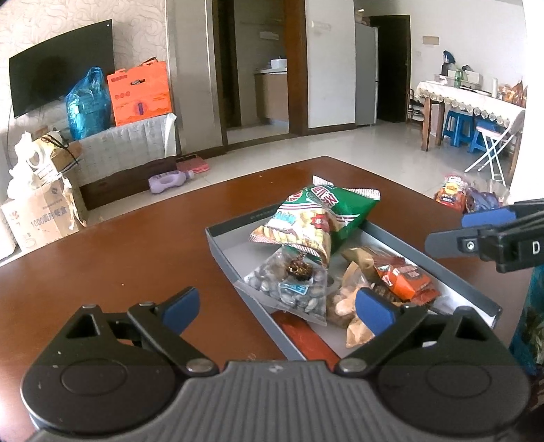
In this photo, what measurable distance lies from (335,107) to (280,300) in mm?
3201

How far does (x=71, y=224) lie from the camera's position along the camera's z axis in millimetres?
1143

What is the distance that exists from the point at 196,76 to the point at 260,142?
992mm

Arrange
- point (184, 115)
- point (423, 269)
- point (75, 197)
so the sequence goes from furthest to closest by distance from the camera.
point (184, 115) → point (75, 197) → point (423, 269)

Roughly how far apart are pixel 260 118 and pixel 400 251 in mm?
3821

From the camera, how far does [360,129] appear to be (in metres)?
3.23

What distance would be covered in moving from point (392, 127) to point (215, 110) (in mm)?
2780

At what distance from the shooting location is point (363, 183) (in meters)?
0.51

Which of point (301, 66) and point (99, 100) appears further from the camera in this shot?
point (301, 66)

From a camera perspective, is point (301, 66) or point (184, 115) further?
point (301, 66)

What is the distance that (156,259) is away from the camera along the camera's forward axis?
323 millimetres

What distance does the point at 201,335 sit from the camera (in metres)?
0.22

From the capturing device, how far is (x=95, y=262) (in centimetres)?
31.7

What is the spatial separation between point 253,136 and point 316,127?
0.76 meters

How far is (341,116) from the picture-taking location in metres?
3.05

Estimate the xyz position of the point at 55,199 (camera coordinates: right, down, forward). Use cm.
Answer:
(-120.6, -12.7, 104.1)

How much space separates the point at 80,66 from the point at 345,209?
2187mm

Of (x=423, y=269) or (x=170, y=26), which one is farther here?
(x=170, y=26)

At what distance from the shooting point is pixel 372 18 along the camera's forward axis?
3.44m

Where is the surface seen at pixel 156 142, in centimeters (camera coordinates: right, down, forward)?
(-80.9, -55.1, 161.7)

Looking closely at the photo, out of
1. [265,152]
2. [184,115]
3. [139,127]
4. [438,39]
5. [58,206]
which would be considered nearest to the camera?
[58,206]

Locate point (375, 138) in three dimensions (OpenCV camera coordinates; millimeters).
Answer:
(1232, -988, 2784)

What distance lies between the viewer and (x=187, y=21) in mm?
1599
